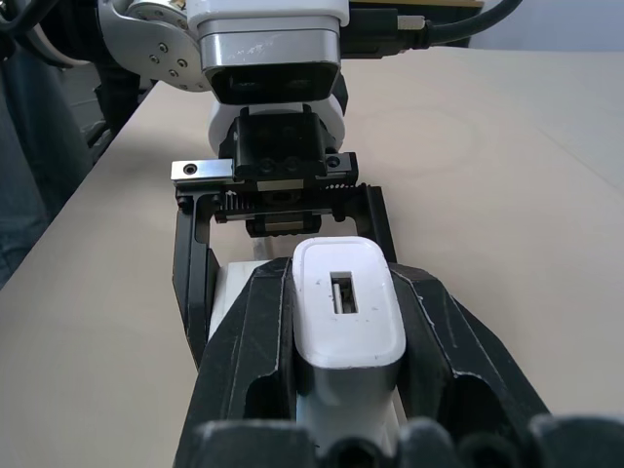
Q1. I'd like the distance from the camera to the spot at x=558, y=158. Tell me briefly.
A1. In this image, the depth of the spot at x=558, y=158 is roughly 31.2 centimetres.

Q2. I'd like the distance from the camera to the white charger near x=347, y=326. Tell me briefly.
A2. In this image, the depth of the white charger near x=347, y=326 is roughly 7.4 centimetres.

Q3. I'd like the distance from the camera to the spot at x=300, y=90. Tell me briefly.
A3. In this image, the depth of the spot at x=300, y=90 is roughly 12.9 centimetres.

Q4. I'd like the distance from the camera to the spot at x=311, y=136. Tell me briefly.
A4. In this image, the depth of the spot at x=311, y=136 is roughly 14.6 centimetres.

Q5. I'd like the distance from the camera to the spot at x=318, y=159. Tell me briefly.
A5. In this image, the depth of the spot at x=318, y=159 is roughly 14.2 centimetres.

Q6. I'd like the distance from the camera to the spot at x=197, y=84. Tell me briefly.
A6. In this image, the depth of the spot at x=197, y=84 is roughly 24.0 centimetres.

